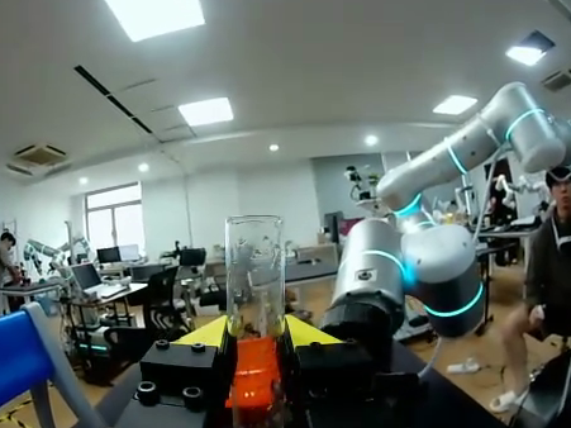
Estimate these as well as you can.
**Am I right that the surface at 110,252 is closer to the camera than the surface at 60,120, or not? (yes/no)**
No

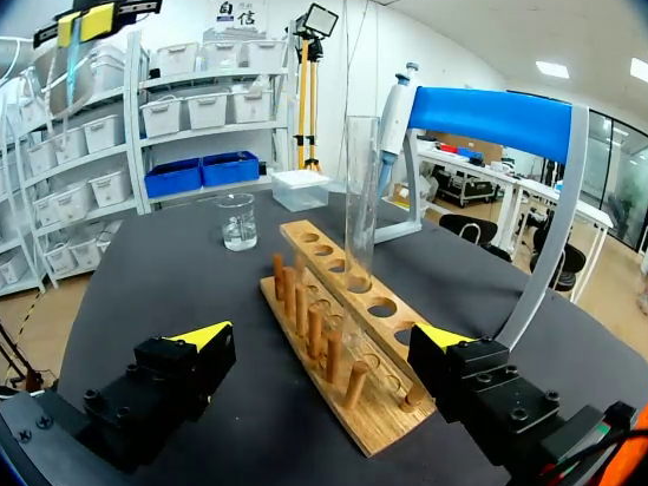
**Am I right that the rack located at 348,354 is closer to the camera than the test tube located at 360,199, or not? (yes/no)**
No

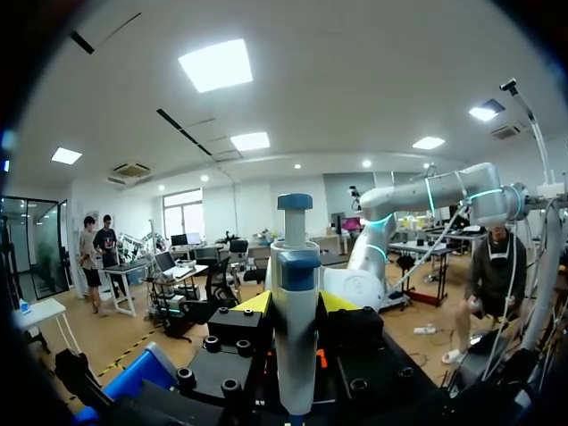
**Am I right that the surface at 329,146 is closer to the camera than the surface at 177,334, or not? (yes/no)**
No

